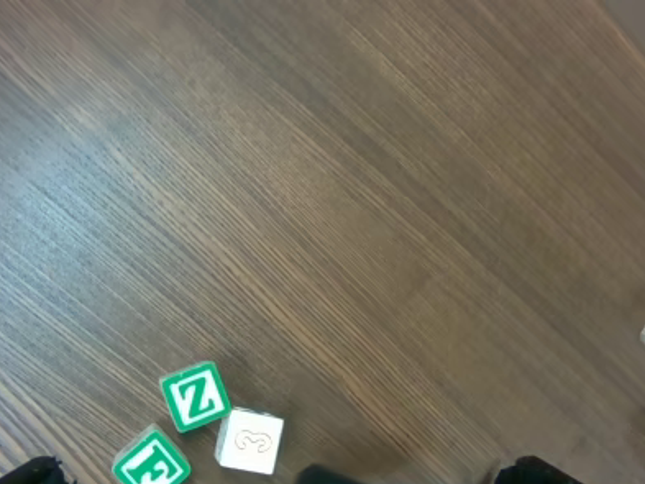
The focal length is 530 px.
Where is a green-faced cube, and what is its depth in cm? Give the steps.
Position in the image: (194, 388)
Endpoints: (186, 370), (206, 424)
Span in pixels = sqrt((206 - 186)^2 + (424 - 370)^2) = 58 px
True span ≈ 3.0 cm
Depth = focal length * true span / span in pixels = 530 * 3.0 / 58 = 27.4 cm
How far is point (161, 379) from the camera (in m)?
0.30
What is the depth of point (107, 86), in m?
0.31
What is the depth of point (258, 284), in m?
0.33
